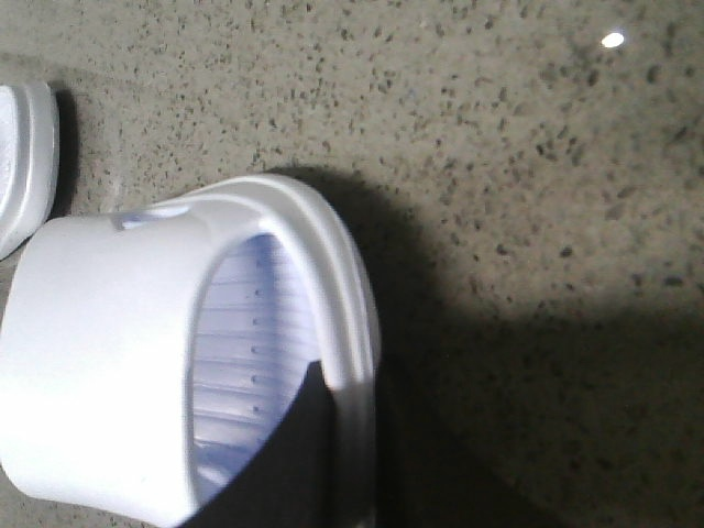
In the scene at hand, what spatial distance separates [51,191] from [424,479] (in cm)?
27.4

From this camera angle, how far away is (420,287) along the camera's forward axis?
13.2cm

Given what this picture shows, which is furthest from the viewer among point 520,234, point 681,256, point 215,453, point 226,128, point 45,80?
point 45,80

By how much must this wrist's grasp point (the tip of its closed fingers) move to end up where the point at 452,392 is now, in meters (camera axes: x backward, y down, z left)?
(-0.008, 0.001, -0.022)

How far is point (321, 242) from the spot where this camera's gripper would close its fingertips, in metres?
0.04

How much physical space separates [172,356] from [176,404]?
0.01 meters

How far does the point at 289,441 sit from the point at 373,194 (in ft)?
0.25

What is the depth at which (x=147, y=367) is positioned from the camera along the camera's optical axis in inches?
4.95

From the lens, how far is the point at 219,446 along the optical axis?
0.490 ft

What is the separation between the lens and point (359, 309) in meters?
0.11

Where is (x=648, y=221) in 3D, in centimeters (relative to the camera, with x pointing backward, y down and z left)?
(-9.8, -0.6, -5.3)

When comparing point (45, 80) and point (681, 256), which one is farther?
point (45, 80)

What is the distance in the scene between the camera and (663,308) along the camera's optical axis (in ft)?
0.32

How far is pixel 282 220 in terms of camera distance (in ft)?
0.40

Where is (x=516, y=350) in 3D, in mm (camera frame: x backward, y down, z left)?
(-115, 21, -34)

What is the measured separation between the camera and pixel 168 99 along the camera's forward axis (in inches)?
8.51

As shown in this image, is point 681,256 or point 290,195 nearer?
point 681,256

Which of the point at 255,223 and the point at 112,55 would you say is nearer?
the point at 255,223

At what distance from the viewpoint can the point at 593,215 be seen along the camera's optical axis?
4.11 inches

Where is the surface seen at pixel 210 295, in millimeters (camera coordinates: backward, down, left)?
(-157, 12, 42)

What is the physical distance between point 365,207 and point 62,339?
87 millimetres

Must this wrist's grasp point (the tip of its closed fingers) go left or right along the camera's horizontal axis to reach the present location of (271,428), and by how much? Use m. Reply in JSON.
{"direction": "left", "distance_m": 0.024}

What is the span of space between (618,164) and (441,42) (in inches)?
2.03

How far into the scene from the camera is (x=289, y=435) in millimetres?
82

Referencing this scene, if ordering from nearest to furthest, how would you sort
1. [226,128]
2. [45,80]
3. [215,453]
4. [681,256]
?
[681,256] → [215,453] → [226,128] → [45,80]

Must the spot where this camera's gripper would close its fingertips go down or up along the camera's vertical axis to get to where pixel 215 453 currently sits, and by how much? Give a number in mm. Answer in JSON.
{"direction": "down", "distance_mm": 24}

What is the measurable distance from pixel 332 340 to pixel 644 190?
6.4 centimetres
